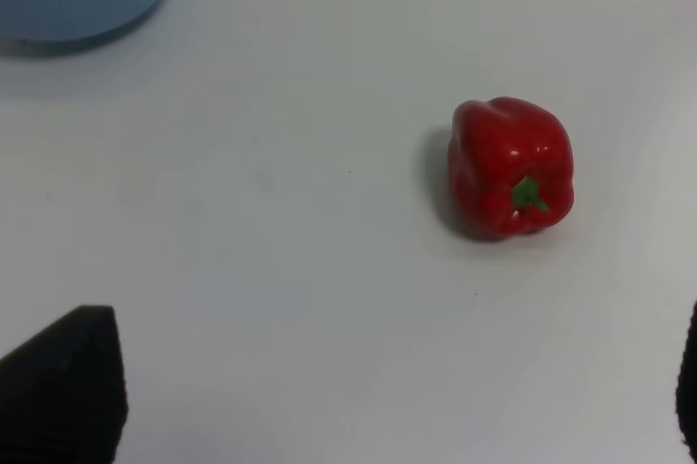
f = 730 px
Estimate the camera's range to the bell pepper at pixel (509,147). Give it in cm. Around 42.1 cm
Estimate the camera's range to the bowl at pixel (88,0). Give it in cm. Around 50.1 cm
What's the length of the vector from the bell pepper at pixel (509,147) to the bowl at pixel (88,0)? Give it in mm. Around 302 mm
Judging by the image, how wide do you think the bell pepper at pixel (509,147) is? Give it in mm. Around 74 mm
